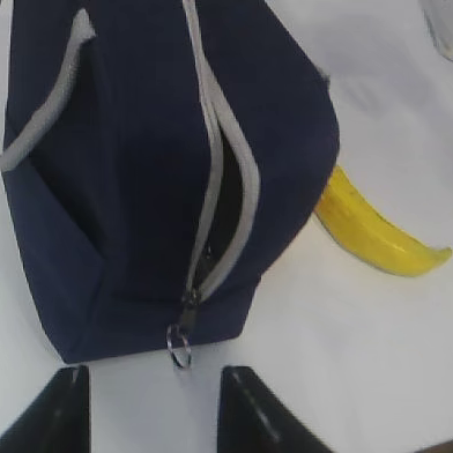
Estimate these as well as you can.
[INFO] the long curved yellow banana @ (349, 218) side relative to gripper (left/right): Right.
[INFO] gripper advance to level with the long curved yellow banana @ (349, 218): 343 mm.
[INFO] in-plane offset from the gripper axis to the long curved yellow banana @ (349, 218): Right: 160 mm, down: 63 mm.
